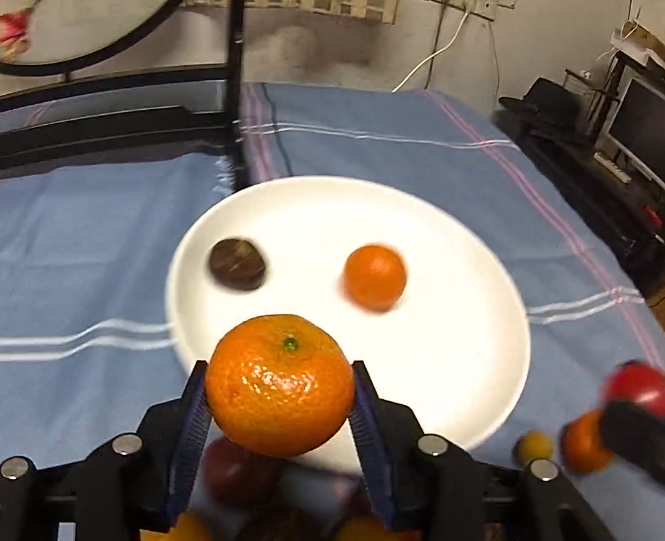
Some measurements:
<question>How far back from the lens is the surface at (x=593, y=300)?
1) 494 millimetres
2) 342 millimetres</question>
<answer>2)</answer>
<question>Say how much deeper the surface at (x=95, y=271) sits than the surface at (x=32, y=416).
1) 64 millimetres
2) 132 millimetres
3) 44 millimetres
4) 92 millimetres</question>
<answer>4)</answer>
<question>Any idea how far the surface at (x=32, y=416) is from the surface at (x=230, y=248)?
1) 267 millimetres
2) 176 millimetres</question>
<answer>2)</answer>
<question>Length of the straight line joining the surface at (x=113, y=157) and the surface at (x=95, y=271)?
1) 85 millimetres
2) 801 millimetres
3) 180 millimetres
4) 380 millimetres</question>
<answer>3)</answer>
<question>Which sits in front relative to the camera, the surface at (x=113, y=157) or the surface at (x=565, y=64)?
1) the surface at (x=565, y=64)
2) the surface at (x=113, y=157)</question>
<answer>2)</answer>
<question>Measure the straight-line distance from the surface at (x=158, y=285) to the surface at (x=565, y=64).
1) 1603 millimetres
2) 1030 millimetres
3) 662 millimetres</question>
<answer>1)</answer>
